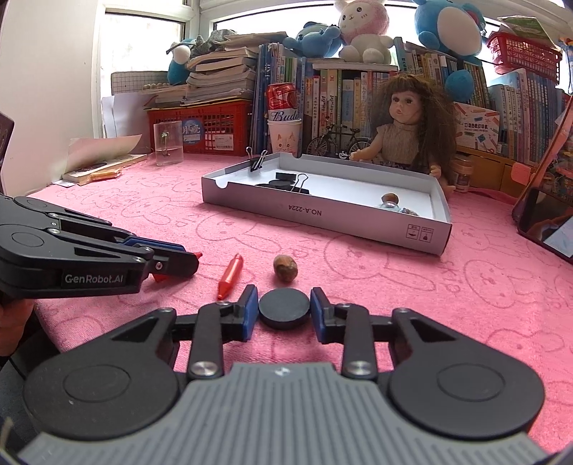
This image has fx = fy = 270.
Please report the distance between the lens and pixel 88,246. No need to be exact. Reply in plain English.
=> Measured from the camera, pixel 88,246 is 0.11 m away.
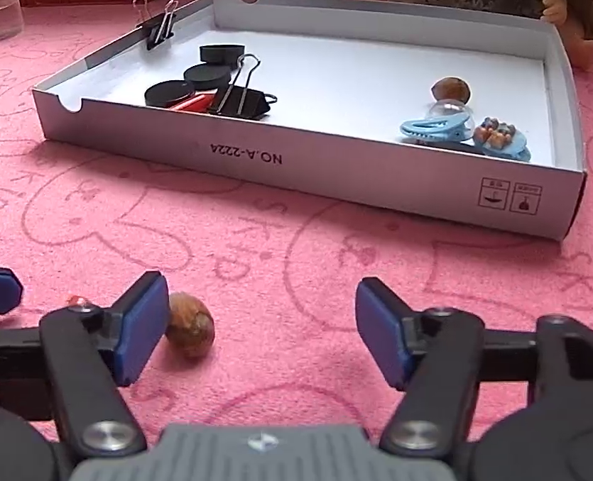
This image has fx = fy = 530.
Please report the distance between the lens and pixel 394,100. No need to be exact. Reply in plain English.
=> Measured from the camera, pixel 394,100 is 0.32 m away.
